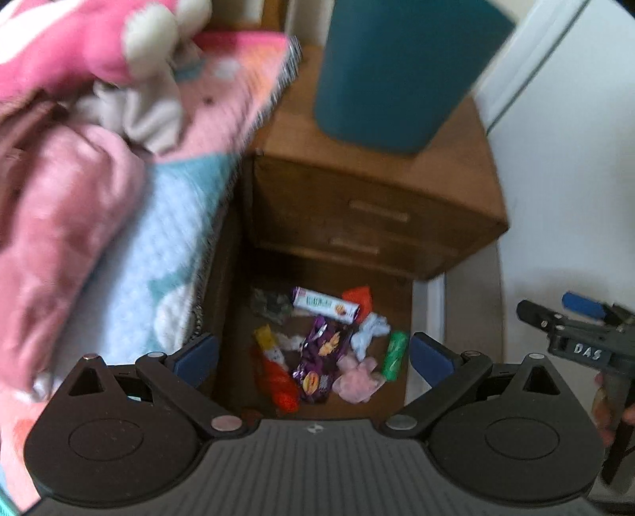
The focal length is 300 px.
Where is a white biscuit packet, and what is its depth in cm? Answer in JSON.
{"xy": [326, 303], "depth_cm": 77.0}
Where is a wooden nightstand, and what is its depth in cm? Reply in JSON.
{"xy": [357, 206], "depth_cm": 50.7}
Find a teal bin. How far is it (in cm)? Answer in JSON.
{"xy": [396, 72], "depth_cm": 29.2}
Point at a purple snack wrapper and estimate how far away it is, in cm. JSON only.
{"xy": [317, 357], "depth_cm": 73.7}
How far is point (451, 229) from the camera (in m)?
0.524
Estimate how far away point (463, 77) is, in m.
0.280
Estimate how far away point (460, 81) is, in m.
0.287
